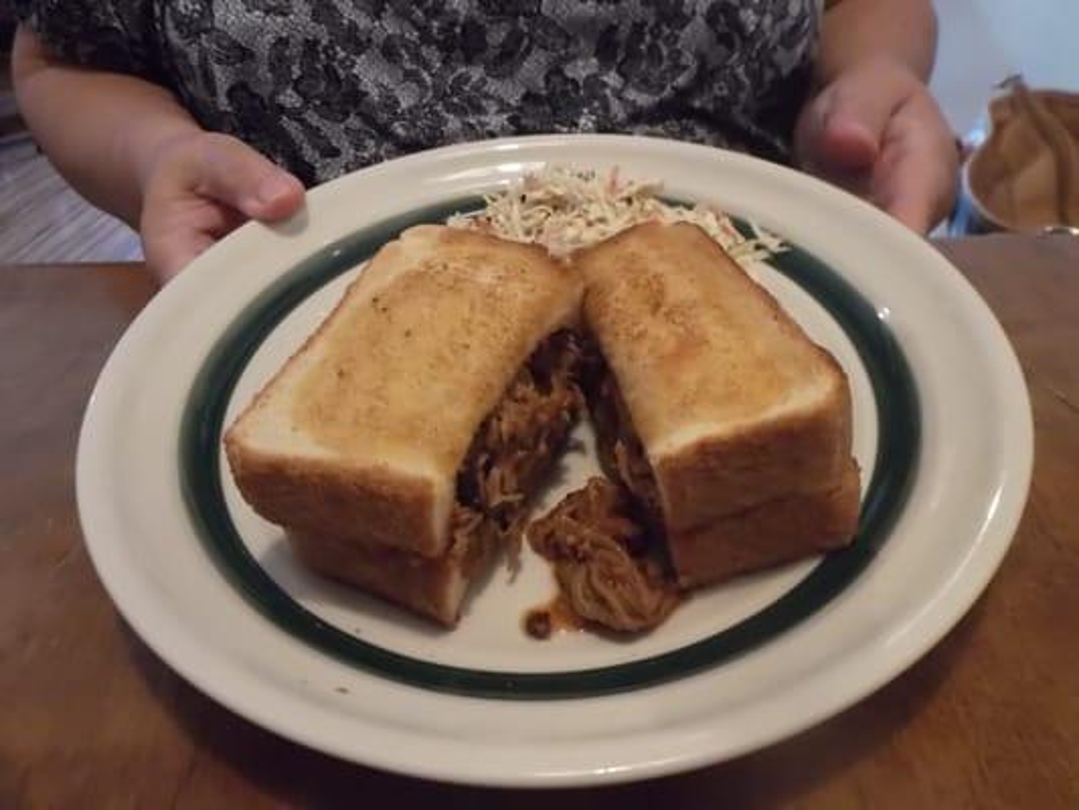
> I need to know which of the shredded cabbage and the toasted bread slice located at x=399, y=387 is farther from the camera. Answer in a sentence.
It's the shredded cabbage.
> What is the longest dimension of the shredded cabbage? (in cm) Roughly is fine. Tell me briefly.
11 centimeters, roughly.
> How far does the white ceramic plate extend at its longest? (in cm) Roughly is fine. Tell me briefly.
25 centimeters or so.
> Let me know the depth of the white ceramic plate. (in cm) Roughly is fine. Answer in a sentence.
The white ceramic plate sits about 43 centimeters away.
> Judging by the image, how wide do you think the toasted bread slice located at x=399, y=387 is? (in cm) Roughly is fine. Tell me briefly.
5 centimeters or so.
> What is the direct line distance between the shredded cabbage located at x=598, y=211 and the toasted bread slice located at x=399, y=387? (in cm) Roughly is fine. Answer in a sentence.
It's about 14 centimeters.
